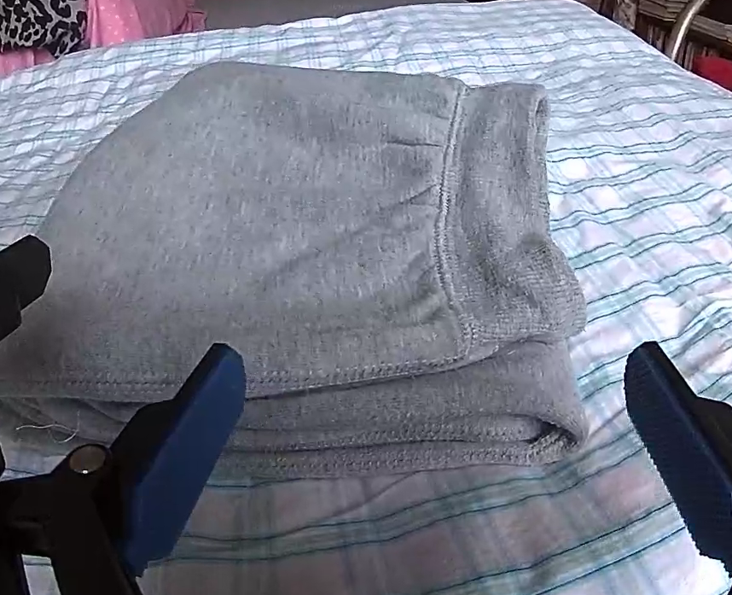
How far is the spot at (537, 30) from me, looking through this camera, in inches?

about 21.2 inches

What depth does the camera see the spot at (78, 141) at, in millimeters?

about 436 millimeters

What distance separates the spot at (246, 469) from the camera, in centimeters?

about 17.0 centimeters

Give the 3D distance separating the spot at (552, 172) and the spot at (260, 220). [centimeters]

about 19.0 centimeters

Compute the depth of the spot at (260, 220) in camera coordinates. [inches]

about 8.8 inches

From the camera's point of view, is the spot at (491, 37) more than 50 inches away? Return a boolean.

false

